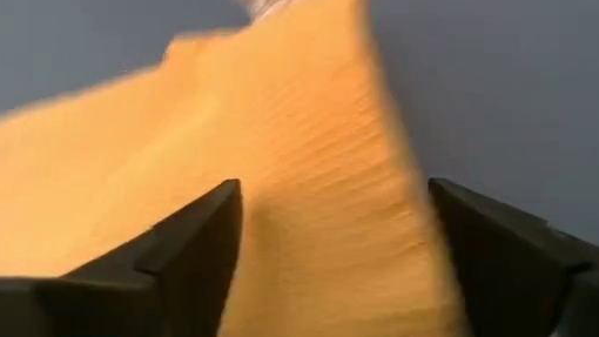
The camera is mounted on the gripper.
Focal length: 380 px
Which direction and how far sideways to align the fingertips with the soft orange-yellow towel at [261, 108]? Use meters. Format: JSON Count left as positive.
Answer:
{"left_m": 0.025}
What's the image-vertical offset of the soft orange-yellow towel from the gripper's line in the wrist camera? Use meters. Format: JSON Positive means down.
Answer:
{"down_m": -0.015}
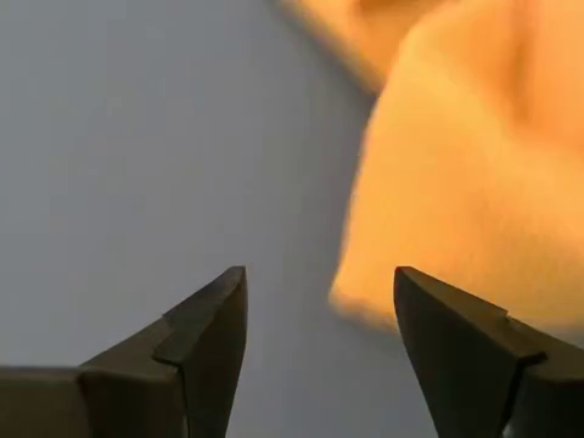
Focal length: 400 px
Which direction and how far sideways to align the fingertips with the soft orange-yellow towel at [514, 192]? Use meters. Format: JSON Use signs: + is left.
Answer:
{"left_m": -0.067}
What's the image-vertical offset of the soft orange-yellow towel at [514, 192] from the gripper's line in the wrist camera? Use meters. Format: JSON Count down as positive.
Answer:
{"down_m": -0.020}
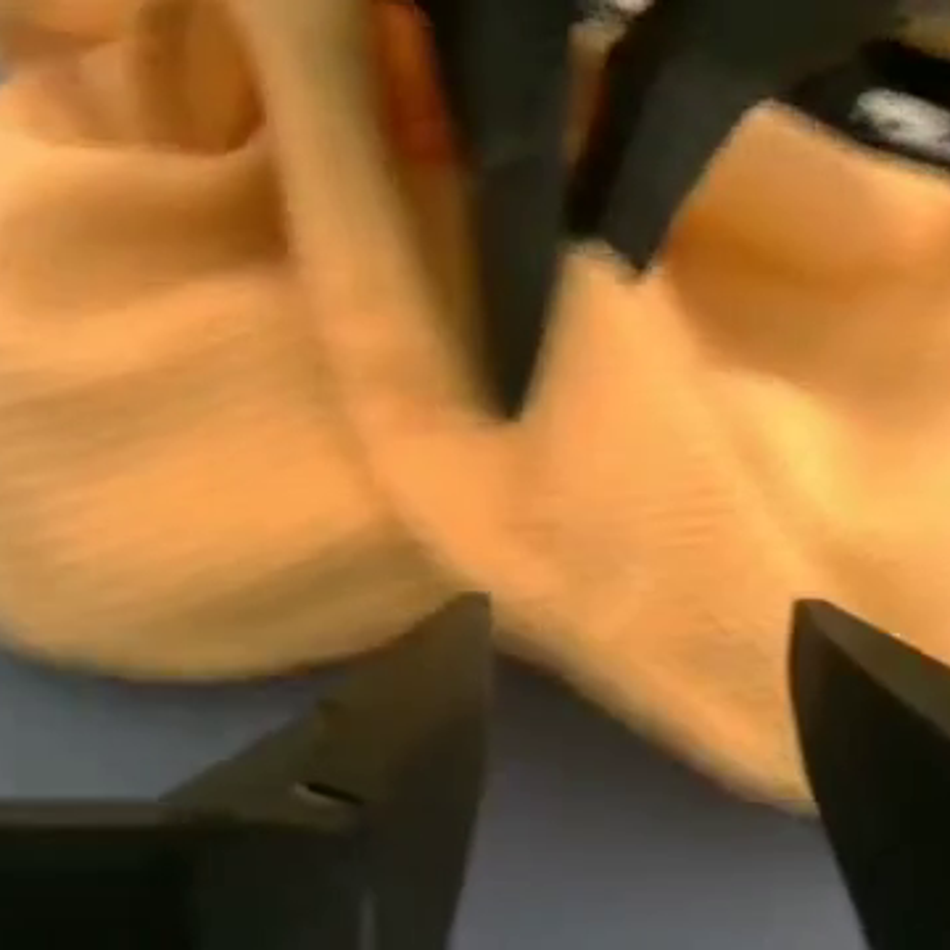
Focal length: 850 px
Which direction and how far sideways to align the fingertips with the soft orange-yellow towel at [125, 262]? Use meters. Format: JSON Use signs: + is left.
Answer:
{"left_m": 0.081}
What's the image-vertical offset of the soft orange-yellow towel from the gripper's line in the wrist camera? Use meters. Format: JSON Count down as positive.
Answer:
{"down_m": -0.041}
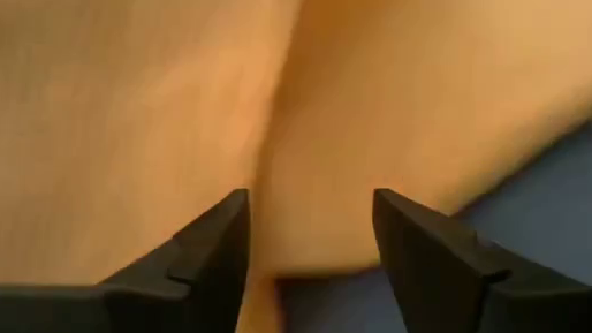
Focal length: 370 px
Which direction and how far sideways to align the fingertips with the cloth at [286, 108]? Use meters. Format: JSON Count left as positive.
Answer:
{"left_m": 0.006}
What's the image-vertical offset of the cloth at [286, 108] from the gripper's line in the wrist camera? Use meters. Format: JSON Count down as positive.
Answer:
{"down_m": -0.015}
